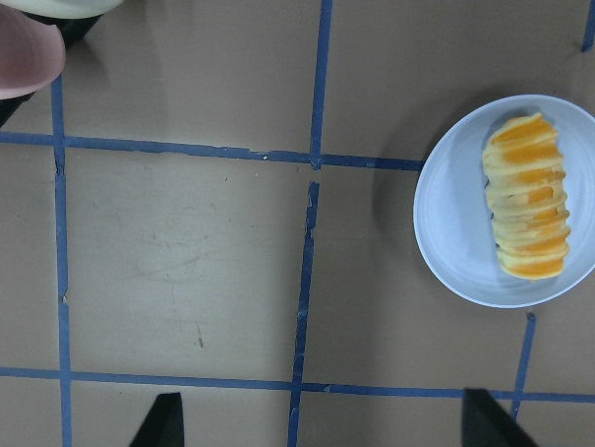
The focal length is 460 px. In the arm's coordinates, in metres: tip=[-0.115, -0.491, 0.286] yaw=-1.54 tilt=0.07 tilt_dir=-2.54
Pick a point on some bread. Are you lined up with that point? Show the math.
Bread: at (526, 197)
Spot straight below the gripper: (286, 245)
Gap right in the picture ~ 0.212 m
Gap up in the picture ~ 0.047 m
Picture right, in the arm's axes = (cos(yaw), sin(yaw)) = (cos(-1.54), sin(-1.54)) = (0.031, -1.000)
Picture up, in the arm's axes = (-sin(yaw), cos(yaw)) = (1.000, 0.031)
Move = gap right * picture right + gap up * picture up = 0.212 * (0.031, -1.000) + 0.047 * (1.000, 0.031) = (0.054, -0.211) m
Goal = tip + move = (-0.115, -0.491) + (0.054, -0.211) = (-0.061, -0.702) m
Length of the move = sqrt(0.054**2 + (-0.211)**2) = 0.218 m
Lined up (within 0.02 m)? 0.218 >= 0.02, so no
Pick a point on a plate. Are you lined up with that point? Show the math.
Plate: at (451, 212)
Spot straight below the gripper: (286, 245)
Gap right in the picture ~ 0.162 m
Gap up in the picture ~ 0.030 m
Picture right, in the arm's axes = (cos(yaw), sin(yaw)) = (cos(-1.54), sin(-1.54)) = (0.031, -1.000)
Picture up, in the arm's axes = (-sin(yaw), cos(yaw)) = (1.000, 0.031)
Move = gap right * picture right + gap up * picture up = 0.162 * (0.031, -1.000) + 0.030 * (1.000, 0.031) = (0.035, -0.161) m
Goal = tip + move = (-0.115, -0.491) + (0.035, -0.161) = (-0.080, -0.652) m
Length of the move = sqrt(0.035**2 + (-0.161)**2) = 0.165 m
Lined up (within 0.02 m)? 0.165 >= 0.02, so no
